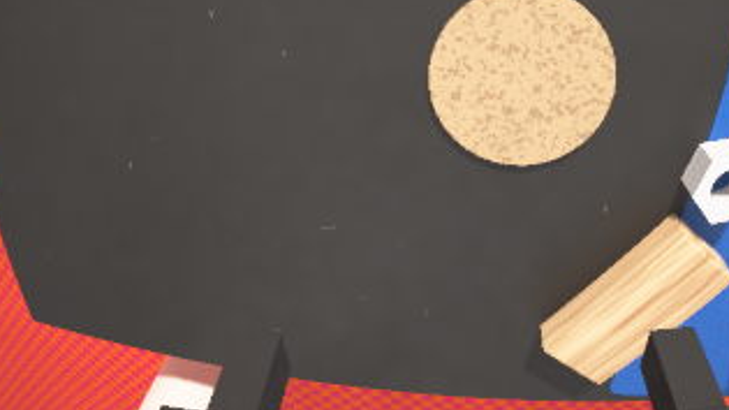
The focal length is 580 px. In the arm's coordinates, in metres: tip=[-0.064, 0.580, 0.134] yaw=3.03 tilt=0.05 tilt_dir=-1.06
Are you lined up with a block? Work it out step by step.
Block: at (635, 302)
Going straight down, the gripper lands at: (469, 131)
Offset right in the picture ≈ 0.094 m
Offset up in the picture ≈ -0.094 m
Picture right, in the arm's axes = (cos(yaw), sin(yaw)) = (cos(3.03), sin(3.03)) = (-0.994, 0.111)
Picture up, in the arm's axes = (-sin(yaw), cos(yaw)) = (-0.111, -0.994)
Move = offset right × picture right + offset up × picture up = 0.094 × (-0.994, 0.111) + (-0.094) × (-0.111, -0.994) = (-0.083, 0.104) m
Goal = tip + move = (-0.064, 0.580) + (-0.083, 0.104) = (-0.147, 0.684) m
Length of the move = √((-0.083)² + 0.104²) = 0.133 m
Lined up (within 0.02 m)? 0.133 ≥ 0.02, so no
